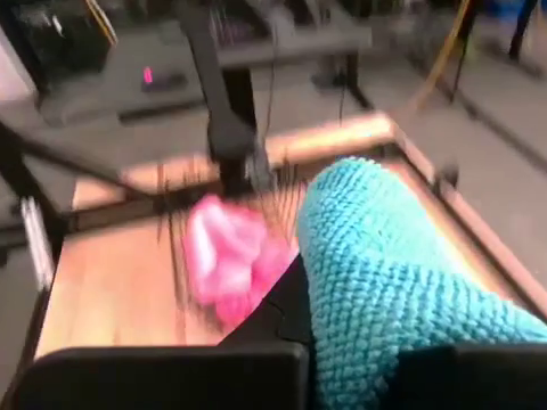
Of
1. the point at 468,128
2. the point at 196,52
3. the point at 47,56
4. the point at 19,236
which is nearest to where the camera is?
the point at 196,52

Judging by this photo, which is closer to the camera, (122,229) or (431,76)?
(122,229)

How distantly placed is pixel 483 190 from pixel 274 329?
2371 millimetres

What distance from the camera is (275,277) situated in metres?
0.584

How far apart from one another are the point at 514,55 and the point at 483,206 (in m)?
2.055

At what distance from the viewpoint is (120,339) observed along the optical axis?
57.5 centimetres

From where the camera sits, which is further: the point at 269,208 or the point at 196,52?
the point at 269,208

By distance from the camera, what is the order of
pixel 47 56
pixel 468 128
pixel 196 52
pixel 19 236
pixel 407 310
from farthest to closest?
pixel 47 56 → pixel 468 128 → pixel 19 236 → pixel 196 52 → pixel 407 310

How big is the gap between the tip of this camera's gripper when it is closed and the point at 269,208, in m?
0.643

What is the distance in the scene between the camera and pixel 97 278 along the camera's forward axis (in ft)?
2.196

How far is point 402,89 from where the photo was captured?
304.5 cm

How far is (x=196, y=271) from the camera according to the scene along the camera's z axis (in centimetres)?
52.6

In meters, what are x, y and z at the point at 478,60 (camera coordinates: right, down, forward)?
(1.834, -1.293, 3.263)

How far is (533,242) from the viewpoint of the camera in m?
1.799

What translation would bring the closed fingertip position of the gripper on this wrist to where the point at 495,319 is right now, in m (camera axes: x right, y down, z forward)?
(0.022, 0.000, -0.050)

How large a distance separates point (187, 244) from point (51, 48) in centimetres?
330.8

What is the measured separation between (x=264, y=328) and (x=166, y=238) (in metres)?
0.693

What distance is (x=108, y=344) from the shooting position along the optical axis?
0.572 metres

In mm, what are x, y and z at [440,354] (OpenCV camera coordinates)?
(18, 16, 40)

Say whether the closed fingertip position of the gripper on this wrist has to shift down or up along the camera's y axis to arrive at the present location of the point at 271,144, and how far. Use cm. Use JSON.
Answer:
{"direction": "up", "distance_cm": 16.8}

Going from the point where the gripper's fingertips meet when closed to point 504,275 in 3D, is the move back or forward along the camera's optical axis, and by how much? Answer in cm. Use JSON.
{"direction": "forward", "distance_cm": 47.1}

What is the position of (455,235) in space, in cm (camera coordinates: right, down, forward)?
(32.6, 5.4, 65.6)

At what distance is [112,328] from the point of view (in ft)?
1.941

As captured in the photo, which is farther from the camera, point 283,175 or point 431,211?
point 283,175

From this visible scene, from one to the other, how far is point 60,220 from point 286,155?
48.7 centimetres

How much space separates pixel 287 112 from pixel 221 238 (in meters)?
2.497

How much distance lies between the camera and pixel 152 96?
1.049 metres
